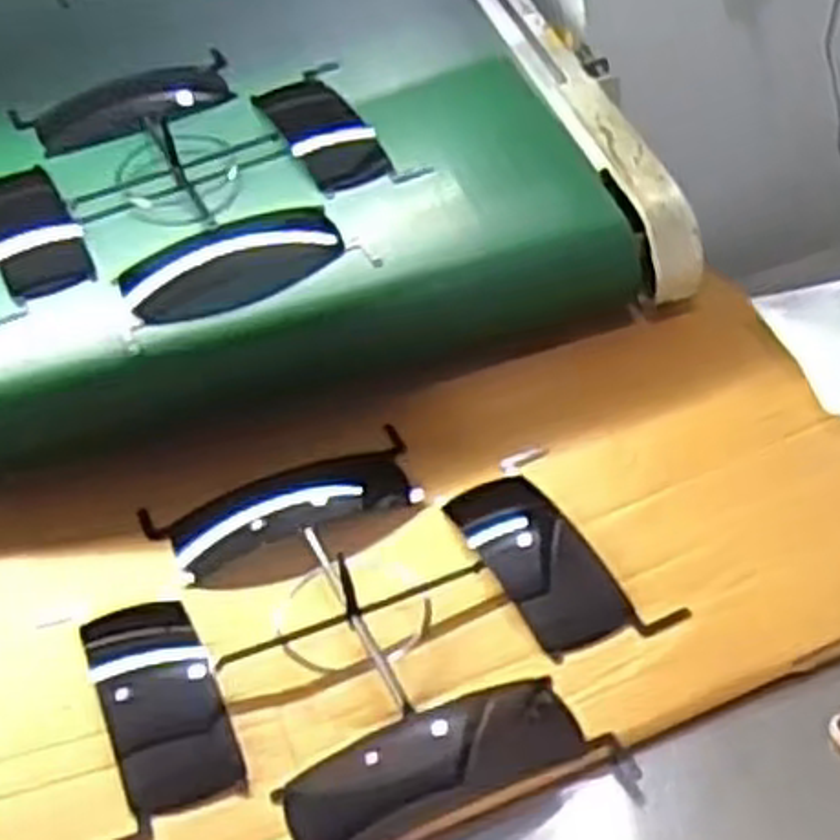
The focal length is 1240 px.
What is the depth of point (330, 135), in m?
0.949
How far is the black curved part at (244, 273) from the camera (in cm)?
85.8
